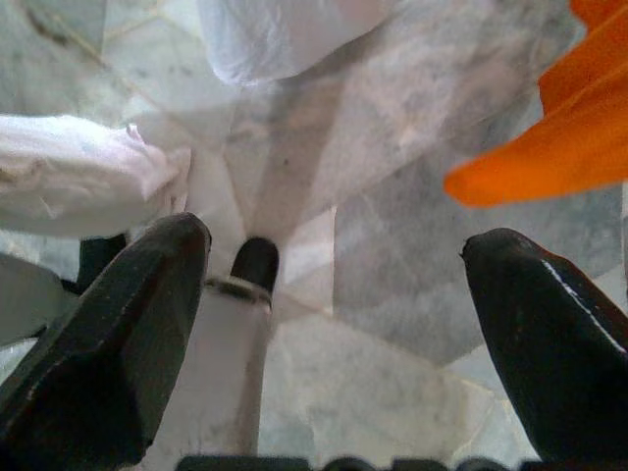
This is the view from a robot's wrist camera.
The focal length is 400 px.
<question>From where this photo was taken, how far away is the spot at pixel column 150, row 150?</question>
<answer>58.2 cm</answer>
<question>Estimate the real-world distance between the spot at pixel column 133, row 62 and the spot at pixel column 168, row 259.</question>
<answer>65.1 cm</answer>
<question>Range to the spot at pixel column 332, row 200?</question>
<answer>61.5 cm</answer>
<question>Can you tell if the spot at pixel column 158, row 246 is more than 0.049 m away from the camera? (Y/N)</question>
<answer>Y</answer>
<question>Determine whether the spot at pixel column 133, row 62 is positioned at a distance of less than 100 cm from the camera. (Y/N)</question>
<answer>Y</answer>
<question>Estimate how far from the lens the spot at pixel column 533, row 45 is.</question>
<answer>61.1 cm</answer>
